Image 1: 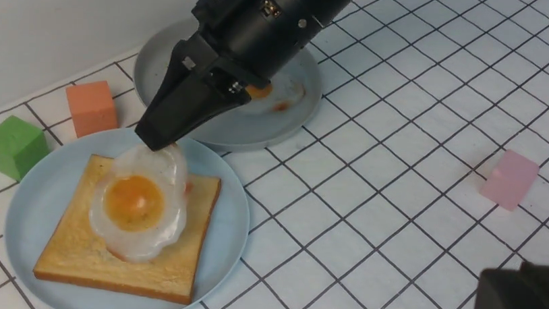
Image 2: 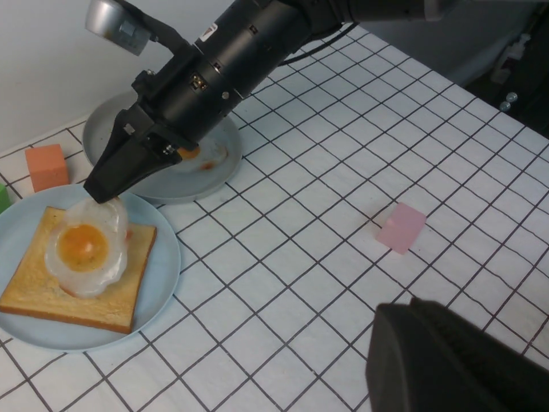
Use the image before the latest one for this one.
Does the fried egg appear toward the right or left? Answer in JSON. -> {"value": "left"}
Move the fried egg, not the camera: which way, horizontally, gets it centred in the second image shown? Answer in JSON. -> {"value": "right"}
